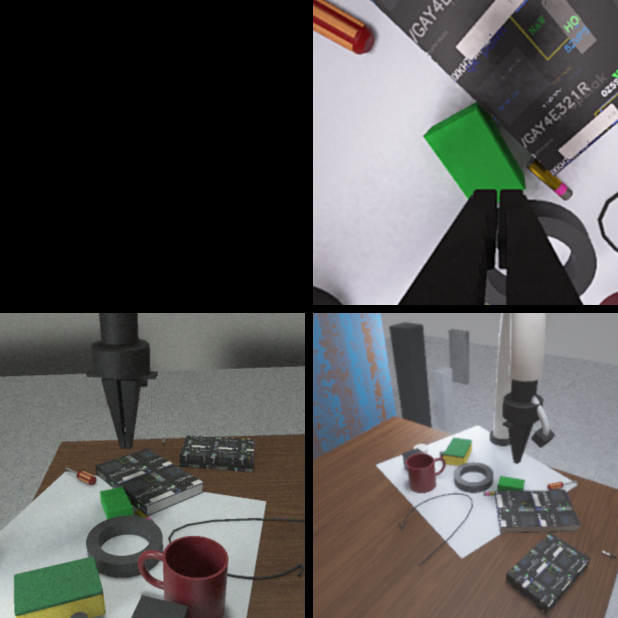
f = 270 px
The image puts the block at x=474, y=152 at a depth of 18.2 cm.
From the lens, the surface at x=385, y=80 is about 19.9 cm away.
The camera sees the battery at x=550, y=179 at a depth of 19.5 cm.
Depth-wise, of the surface at x=613, y=122 and the surface at x=422, y=209, the nearer is the surface at x=613, y=122.
Seen from the camera, the surface at x=419, y=80 lies at a depth of 19.5 cm.
The surface at x=590, y=90 and the surface at x=376, y=43 differ in depth, and the closer of them is the surface at x=590, y=90.
